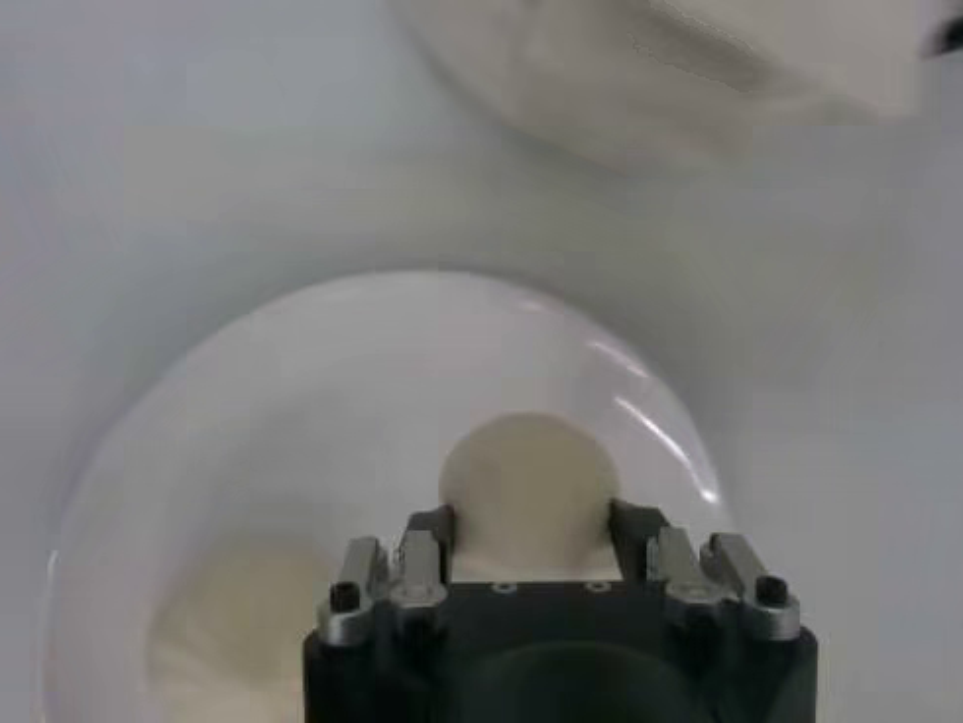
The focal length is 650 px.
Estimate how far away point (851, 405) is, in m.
0.351
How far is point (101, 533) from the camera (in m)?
0.255
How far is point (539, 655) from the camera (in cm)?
13.5
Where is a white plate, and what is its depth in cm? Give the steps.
Location: (289, 437)
Edge pixels: (54, 564), (645, 366)
Size in the image = sqrt((645 - 54)**2 + (564 - 366)**2) = 623 px
Physical size ~ 25.6 cm
Distance from the camera = focal length * physical size / size in the image = 650 * 25.6 / 623 = 26.7 cm
